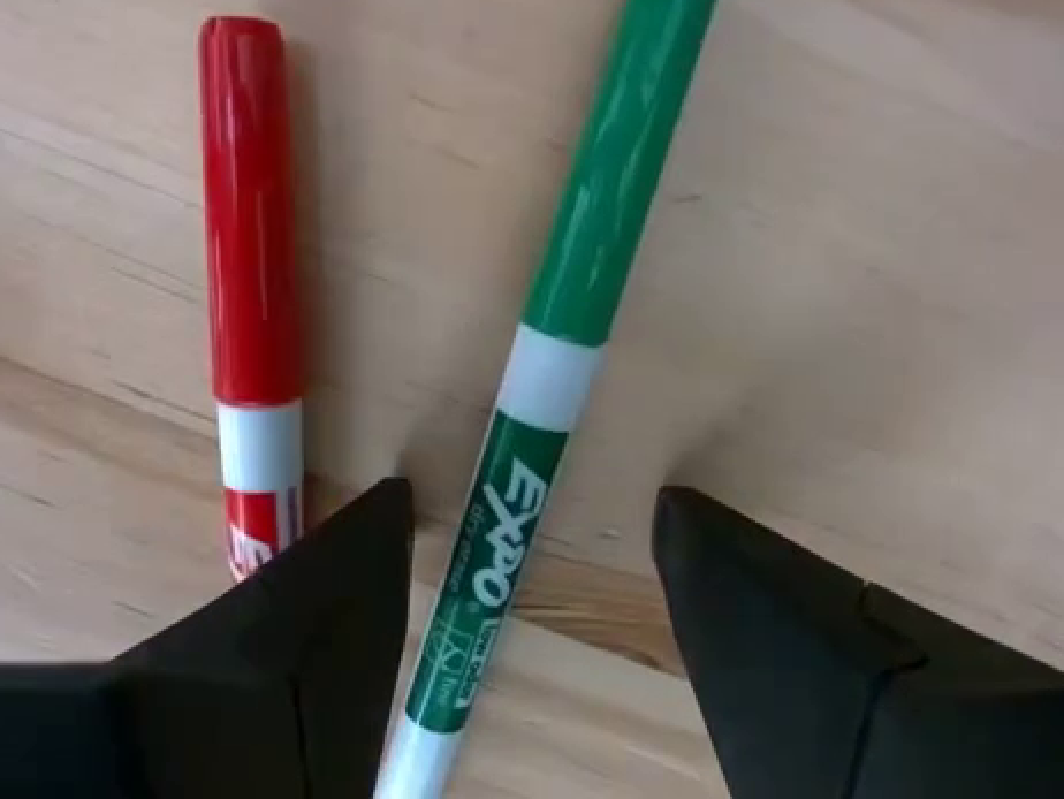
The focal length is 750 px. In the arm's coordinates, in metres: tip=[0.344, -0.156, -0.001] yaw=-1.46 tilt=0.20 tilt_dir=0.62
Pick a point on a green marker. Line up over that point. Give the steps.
Green marker: at (546, 364)
Going straight down, the gripper lands at: (553, 521)
Error right in the picture ≈ 0.000 m
Error up in the picture ≈ 0.025 m
Picture right, in the arm's axes = (cos(yaw), sin(yaw)) = (cos(-1.46), sin(-1.46)) = (0.111, -0.994)
Picture up, in the arm's axes = (-sin(yaw), cos(yaw)) = (0.994, 0.111)
Move = error right × picture right + error up × picture up = 0.000 × (0.111, -0.994) + 0.025 × (0.994, 0.111) = (0.025, 0.003) m
New position = tip + move = (0.344, -0.156) + (0.025, 0.003) = (0.369, -0.153) m
Length of the move = √(0.025² + 0.003²) = 0.025 m
Lined up to begin with (within 0.02 m)? 0.025 ≥ 0.02, so no
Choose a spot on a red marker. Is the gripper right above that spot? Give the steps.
Red marker: at (252, 224)
Going straight down, the gripper lands at: (553, 521)
Error right in the picture ≈ -0.036 m
Error up in the picture ≈ 0.042 m
Picture right, in the arm's axes = (cos(yaw), sin(yaw)) = (cos(-1.46), sin(-1.46)) = (0.111, -0.994)
Picture up, in the arm's axes = (-sin(yaw), cos(yaw)) = (0.994, 0.111)
Move = error right × picture right + error up × picture up = -0.036 × (0.111, -0.994) + 0.042 × (0.994, 0.111) = (0.038, 0.040) m
New position = tip + move = (0.344, -0.156) + (0.038, 0.040) = (0.382, -0.116) m
Length of the move = √(0.038² + 0.040²) = 0.055 m
Lined up (within 0.02 m)? 0.055 ≥ 0.02, so no
